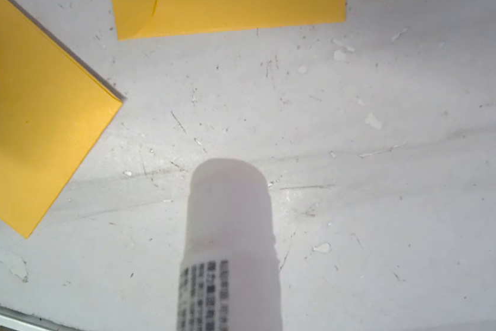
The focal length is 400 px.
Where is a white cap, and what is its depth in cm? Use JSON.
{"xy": [229, 202], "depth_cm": 9.9}
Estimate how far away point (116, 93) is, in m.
0.211
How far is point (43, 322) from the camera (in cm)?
27.8
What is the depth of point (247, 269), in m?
0.090
